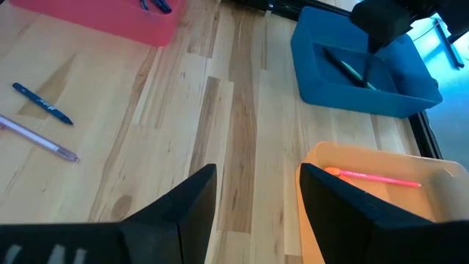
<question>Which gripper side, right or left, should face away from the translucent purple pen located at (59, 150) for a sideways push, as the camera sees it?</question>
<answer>right</answer>
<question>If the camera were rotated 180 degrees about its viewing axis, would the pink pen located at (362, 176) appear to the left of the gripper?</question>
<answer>yes</answer>
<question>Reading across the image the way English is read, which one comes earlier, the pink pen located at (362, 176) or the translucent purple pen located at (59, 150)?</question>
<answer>the translucent purple pen</answer>
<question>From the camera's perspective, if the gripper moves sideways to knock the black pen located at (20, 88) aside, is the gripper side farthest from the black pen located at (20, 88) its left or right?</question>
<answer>right</answer>
